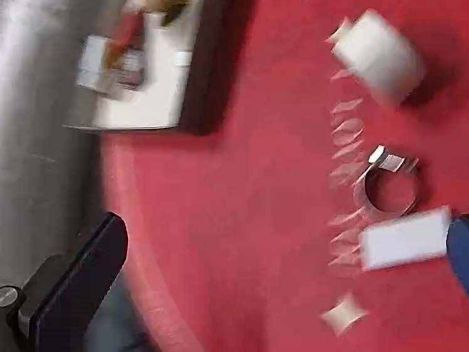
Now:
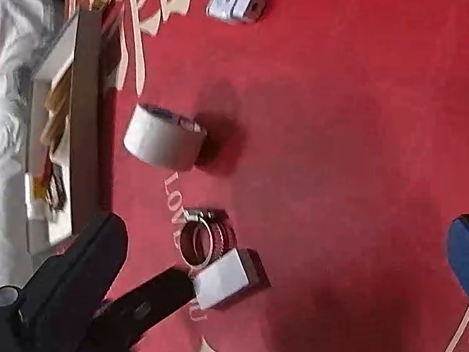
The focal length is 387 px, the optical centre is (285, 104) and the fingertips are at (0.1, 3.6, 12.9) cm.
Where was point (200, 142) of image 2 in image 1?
[419, 80]
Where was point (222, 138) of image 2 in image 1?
[436, 86]
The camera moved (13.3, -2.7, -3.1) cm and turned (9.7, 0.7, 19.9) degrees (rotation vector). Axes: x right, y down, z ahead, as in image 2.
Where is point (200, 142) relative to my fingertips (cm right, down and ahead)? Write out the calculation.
Match in image 1: (419, 80)
Lens distortion: small
With the camera's turn undone = (419, 80) rotated by (-9.7, -0.7, -19.9) degrees = (408, 101)
Shift in x = 408 - 200 = 208 px
Pixels from centre = 408 - 285 = 123 px
Depth = (focal length * move right - pixels from centre * move ahead) / shift = (387 * 13.3 - 123 * (-3.1)) / 208 = (5147.1 - (-381.3)) / 208 = 5528.4 / 208 = 26.6 cm
Right of the camera = (x - centre x) * depth / focal length = (200 - 285) * 26.6 / 387 = -5.8 cm
Down from the camera = (y - centre y) * depth / focal length = (142 - 104) * 26.6 / 387 = 2.6 cm
From the fingertips = (right, down, depth) - fingertips = (-5.8, 2.6, 26.6) - (0.1, 3.6, 12.9) = (-5.9, -1.0, 13.7) cm
Between the fingers? no
